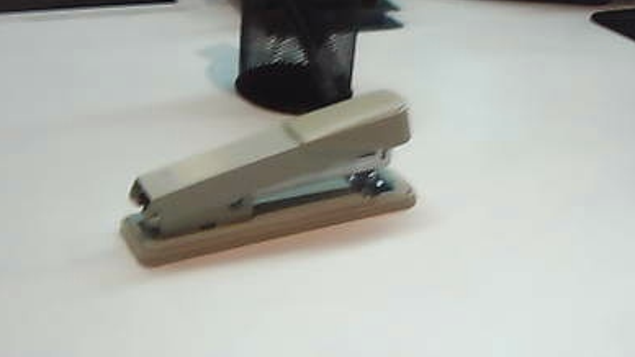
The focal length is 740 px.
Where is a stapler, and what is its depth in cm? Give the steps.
Location: (315, 171)
Edges: (256, 134), (279, 235)
Span in the image = √((279 − 256)² + (235 − 134)²) = 104 px
True span ≈ 5.1 cm
Distance = focal length × true span ÷ span in the image = 740 × 5.1 ÷ 104 = 36.3 cm
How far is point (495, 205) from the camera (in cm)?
42.8
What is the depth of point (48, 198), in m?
0.383
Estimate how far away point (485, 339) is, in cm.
32.9
